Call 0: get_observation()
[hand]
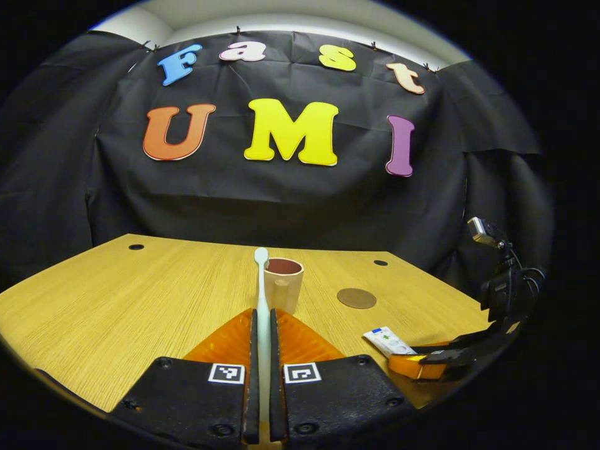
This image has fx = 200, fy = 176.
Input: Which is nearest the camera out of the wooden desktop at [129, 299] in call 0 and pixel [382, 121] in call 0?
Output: The wooden desktop at [129, 299] in call 0
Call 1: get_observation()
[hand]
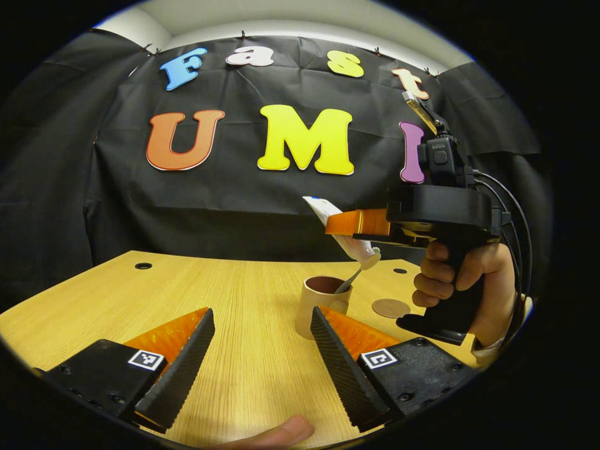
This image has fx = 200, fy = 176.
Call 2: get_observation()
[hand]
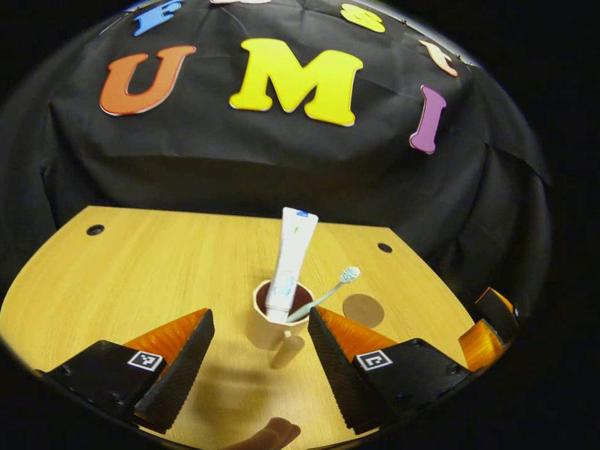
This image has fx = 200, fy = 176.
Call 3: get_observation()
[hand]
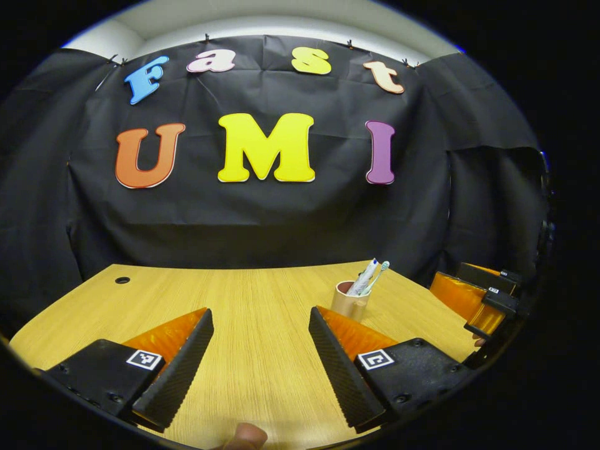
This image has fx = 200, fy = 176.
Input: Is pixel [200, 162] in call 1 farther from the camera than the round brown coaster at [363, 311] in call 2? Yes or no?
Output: Yes
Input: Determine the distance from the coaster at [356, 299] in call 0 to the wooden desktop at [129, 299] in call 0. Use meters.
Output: 0.456 meters
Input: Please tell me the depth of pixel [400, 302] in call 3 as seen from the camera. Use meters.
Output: 0.361 meters
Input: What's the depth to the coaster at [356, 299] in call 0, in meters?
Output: 0.397 meters
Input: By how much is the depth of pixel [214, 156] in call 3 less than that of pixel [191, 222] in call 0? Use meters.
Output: 0.177 meters
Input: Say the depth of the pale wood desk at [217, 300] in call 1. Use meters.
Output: 0.341 meters
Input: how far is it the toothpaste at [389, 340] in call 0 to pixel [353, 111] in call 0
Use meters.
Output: 0.876 meters
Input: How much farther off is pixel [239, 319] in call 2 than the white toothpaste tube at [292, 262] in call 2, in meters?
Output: 0.046 meters
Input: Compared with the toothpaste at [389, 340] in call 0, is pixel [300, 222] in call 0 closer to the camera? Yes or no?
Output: No
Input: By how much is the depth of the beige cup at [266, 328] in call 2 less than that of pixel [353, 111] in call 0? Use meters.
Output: 0.511 meters
